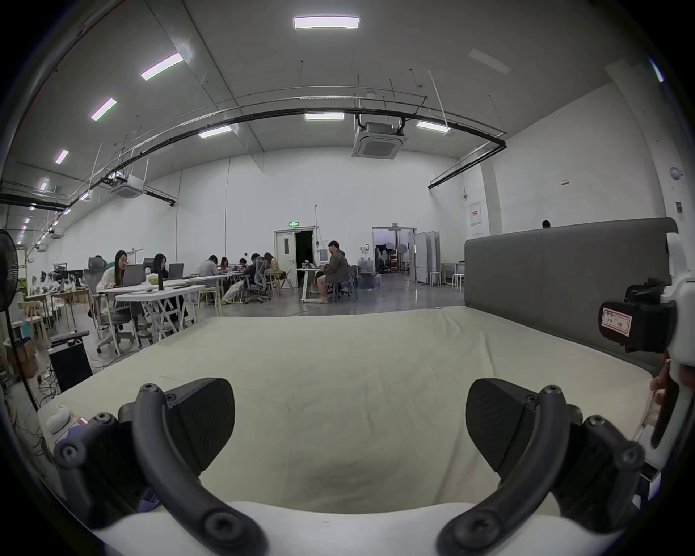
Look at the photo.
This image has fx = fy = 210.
Does pixel x=283, y=280 appear deeper in the image than pixel x=272, y=304? Reply YES or NO.
YES
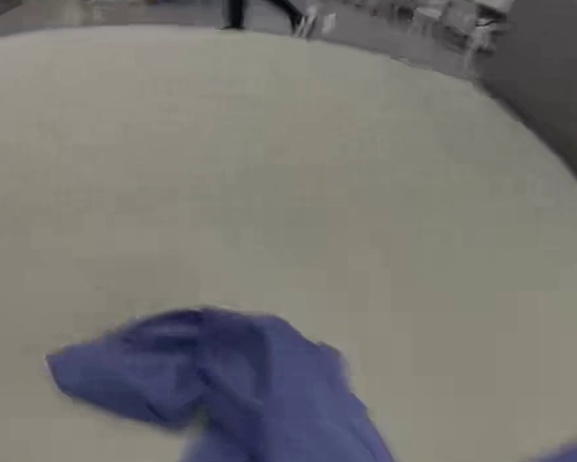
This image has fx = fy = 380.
Does pixel x=173, y=77 appear deeper in the image than pixel x=421, y=28? Reply YES or NO.
NO
